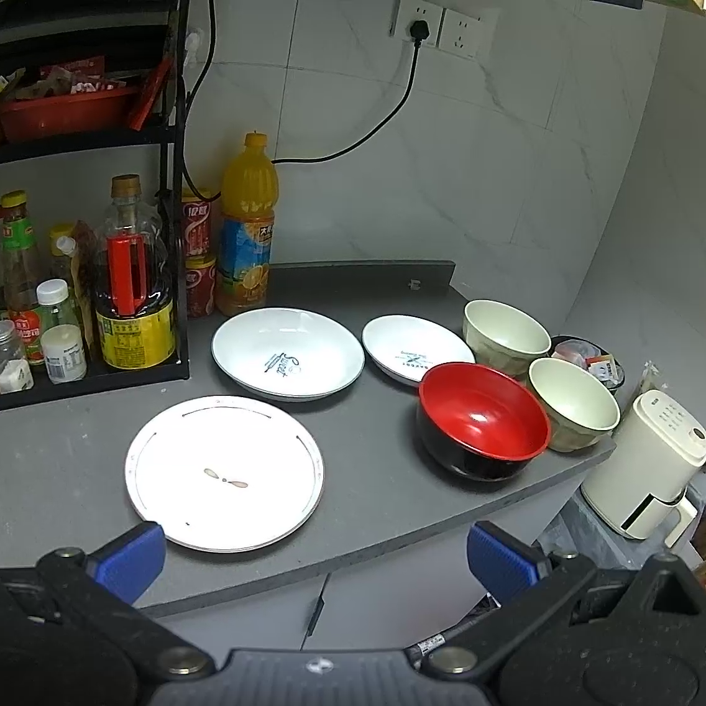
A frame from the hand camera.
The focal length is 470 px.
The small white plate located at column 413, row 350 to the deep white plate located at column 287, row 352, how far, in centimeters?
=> ~19.6 centimeters
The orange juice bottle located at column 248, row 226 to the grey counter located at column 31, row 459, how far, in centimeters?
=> ~40.8 centimeters
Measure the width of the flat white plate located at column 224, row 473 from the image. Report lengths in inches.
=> ~7.8 inches
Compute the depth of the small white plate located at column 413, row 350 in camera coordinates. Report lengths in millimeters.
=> ~697 millimeters
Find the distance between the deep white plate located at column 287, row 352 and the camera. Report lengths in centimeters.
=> ~64.2 centimeters
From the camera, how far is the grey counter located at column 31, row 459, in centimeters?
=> ~44.3 centimeters
